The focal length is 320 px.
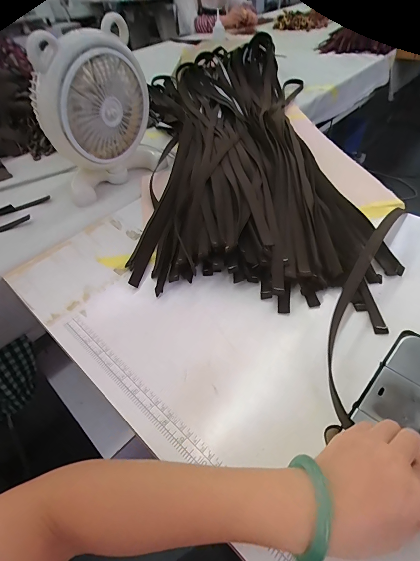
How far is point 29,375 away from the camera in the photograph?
0.646 metres

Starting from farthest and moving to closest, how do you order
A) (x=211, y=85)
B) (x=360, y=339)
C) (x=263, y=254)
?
(x=211, y=85) > (x=263, y=254) > (x=360, y=339)

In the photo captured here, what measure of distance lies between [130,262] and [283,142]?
0.406 metres

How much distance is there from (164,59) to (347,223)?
139.6cm

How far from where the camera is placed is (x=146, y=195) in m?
0.629

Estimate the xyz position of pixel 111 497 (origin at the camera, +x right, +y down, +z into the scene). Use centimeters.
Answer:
(-7.8, 17.2, 25.2)

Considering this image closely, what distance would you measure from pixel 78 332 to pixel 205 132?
0.551 metres

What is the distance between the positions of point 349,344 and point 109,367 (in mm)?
287

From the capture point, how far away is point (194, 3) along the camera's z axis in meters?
2.032

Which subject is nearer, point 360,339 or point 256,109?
point 360,339

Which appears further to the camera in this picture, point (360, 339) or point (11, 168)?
point (11, 168)

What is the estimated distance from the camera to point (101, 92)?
0.582 metres

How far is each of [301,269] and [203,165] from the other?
31.0 cm

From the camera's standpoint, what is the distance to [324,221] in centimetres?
49.2

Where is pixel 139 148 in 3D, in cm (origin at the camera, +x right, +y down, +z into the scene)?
(-15.3, -28.5, 68.5)

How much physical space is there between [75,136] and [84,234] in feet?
0.542

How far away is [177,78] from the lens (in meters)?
1.057

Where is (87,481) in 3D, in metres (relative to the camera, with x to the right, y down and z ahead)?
(-0.099, 0.161, 0.256)

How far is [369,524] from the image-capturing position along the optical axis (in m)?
0.211

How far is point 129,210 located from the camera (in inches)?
24.38

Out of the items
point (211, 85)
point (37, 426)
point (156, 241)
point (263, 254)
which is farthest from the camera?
point (37, 426)

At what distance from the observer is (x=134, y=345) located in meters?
0.396

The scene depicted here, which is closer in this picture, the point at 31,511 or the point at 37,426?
the point at 31,511
